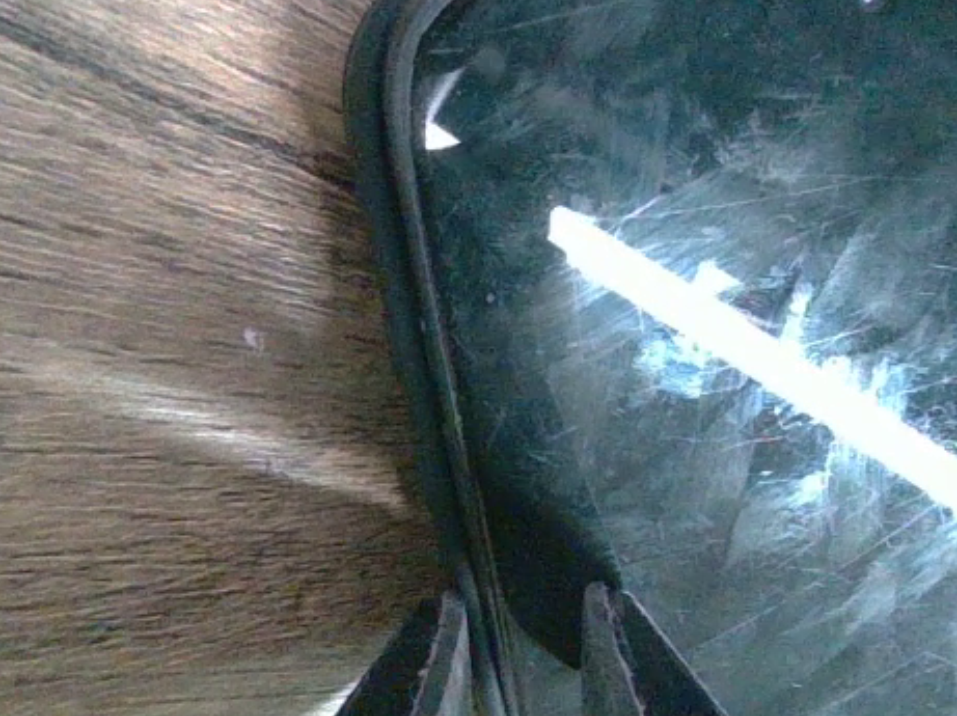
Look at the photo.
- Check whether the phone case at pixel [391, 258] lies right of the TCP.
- No
